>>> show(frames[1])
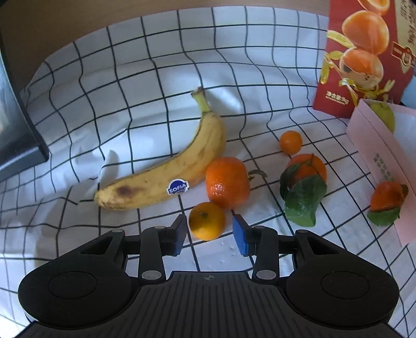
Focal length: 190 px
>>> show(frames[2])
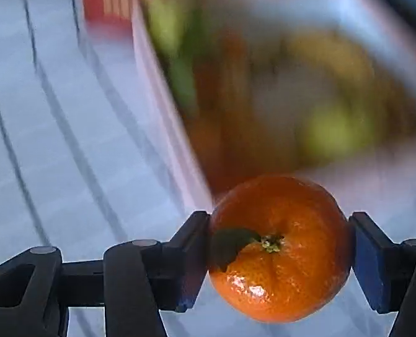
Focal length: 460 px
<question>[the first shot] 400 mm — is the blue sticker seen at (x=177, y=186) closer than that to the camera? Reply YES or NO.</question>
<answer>YES.</answer>
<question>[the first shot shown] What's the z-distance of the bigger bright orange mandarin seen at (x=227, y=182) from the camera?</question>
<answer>Depth: 163 mm.</answer>
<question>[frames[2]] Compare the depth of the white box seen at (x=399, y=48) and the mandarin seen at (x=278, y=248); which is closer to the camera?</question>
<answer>It looks like the mandarin is nearer.</answer>
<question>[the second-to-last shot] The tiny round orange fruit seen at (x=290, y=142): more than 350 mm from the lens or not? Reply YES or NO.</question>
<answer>NO.</answer>
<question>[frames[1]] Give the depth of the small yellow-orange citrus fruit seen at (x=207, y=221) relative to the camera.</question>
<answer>154 mm or so.</answer>
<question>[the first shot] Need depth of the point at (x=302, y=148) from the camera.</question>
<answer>The depth is 235 mm.</answer>
